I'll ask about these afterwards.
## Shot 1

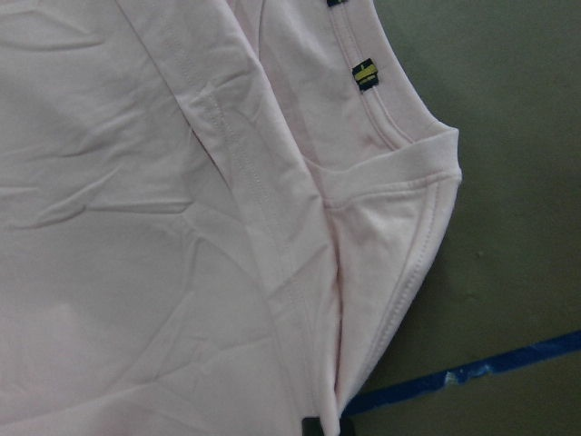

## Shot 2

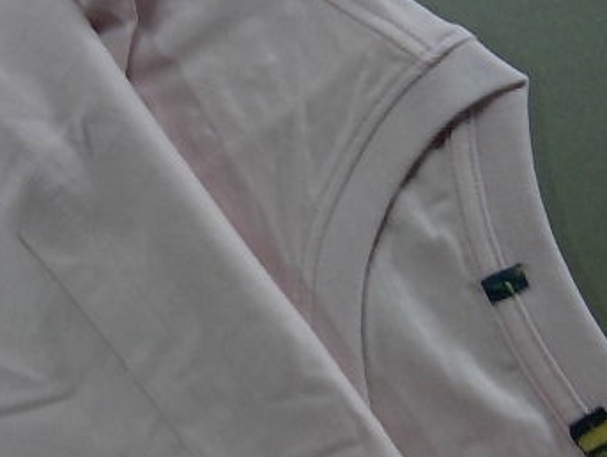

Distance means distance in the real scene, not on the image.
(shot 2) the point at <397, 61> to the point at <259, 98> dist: 4.6 cm
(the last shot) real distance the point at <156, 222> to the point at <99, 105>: 4.2 cm
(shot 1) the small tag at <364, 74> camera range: 23.3 cm
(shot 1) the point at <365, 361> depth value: 19.5 cm
